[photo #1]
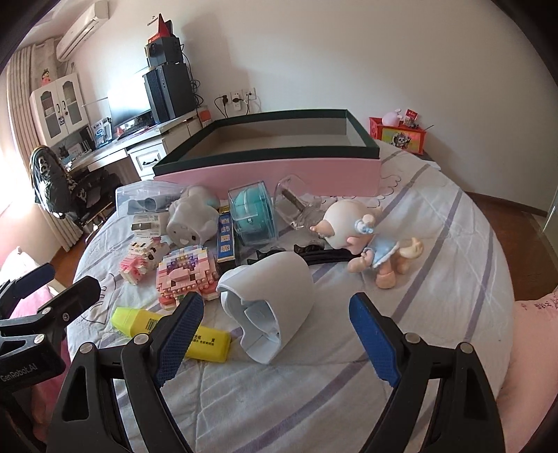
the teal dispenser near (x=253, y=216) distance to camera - 16.6 centimeters
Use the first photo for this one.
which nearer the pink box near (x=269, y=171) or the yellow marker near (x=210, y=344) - the yellow marker
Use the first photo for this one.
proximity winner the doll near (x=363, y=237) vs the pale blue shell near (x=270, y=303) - the pale blue shell
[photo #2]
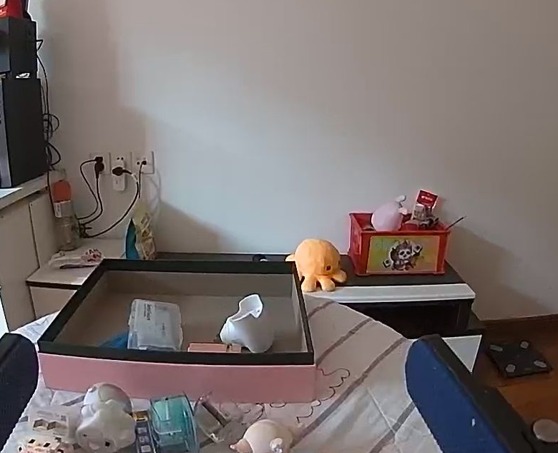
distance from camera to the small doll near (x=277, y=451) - 29.4 centimeters
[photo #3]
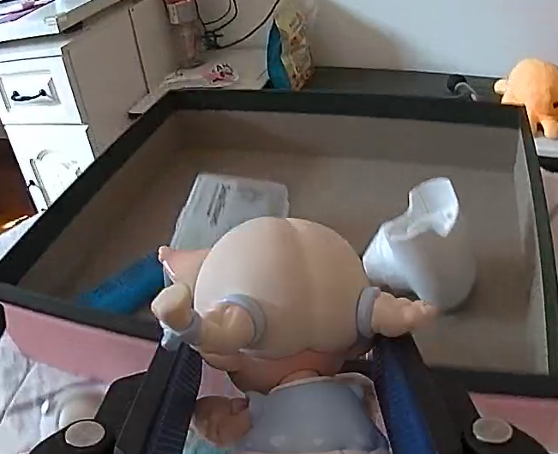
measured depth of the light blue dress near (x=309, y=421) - 10.5 centimeters
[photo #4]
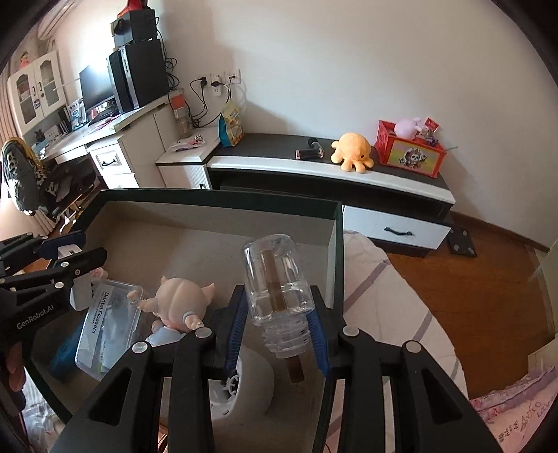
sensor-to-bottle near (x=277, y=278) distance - 10.6 centimeters
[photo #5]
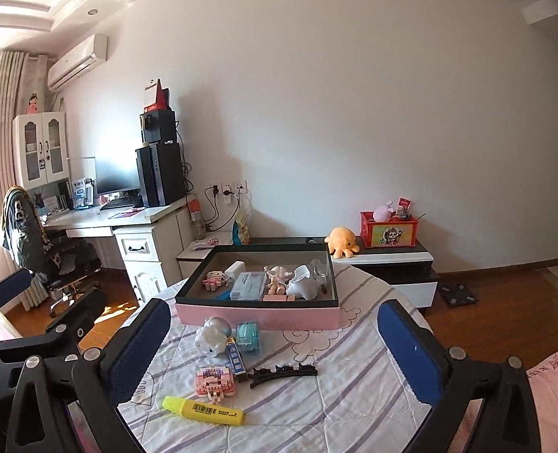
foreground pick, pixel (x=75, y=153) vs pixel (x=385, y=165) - pixel (x=385, y=165)
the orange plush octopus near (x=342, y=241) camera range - 129.9 centimeters
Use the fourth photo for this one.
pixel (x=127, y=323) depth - 12.4 centimeters
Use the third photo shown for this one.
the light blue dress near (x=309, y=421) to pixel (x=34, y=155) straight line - 130.2 centimeters
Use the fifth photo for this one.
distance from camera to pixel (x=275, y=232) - 164.7 centimeters
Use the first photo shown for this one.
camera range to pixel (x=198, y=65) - 103.2 centimeters
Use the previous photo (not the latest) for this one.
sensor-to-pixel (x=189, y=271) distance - 18.8 centimeters
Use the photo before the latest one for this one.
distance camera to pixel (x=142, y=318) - 13.2 centimeters
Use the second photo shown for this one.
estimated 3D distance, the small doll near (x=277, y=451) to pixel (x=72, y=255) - 137.9 centimeters
